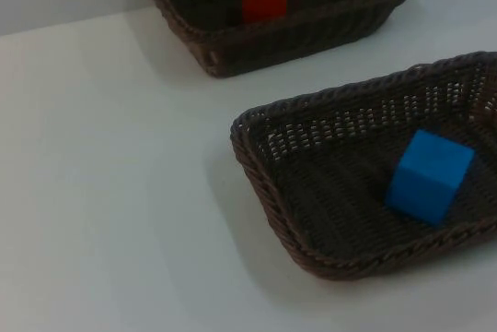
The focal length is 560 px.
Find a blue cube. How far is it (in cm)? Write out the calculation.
Location: (430, 172)
Edge pixels: (411, 215), (445, 140)
Apparent size = √((445 − 411)² + (215 − 140)²) = 82 px
Actual size ≈ 6.8 cm
Depth = focal length × actual size / apparent size = 560 × 6.8 / 82 = 46.4 cm
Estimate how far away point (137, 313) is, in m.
0.453
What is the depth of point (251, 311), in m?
0.451
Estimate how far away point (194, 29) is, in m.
0.576
